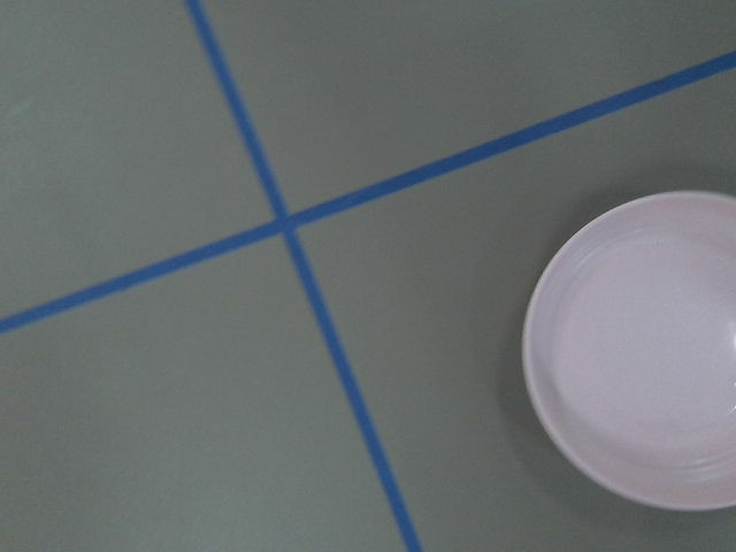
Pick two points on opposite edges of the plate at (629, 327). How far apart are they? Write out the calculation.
Actual size ≈ 18.1 cm
Opposite edges: (629, 202), (629, 498)
Size in pixels = 498 − 202 = 296 px
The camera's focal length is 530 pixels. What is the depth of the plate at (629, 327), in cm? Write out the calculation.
Distance = focal length × actual size / size in pixels = 530 × 18.1 / 296 = 32.4 cm
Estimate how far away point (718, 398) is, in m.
0.338
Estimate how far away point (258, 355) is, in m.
0.367
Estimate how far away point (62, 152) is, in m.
0.371
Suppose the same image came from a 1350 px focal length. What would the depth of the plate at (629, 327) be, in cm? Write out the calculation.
Distance = focal length × actual size / size in pixels = 1350 × 18.1 / 296 = 82.6 cm
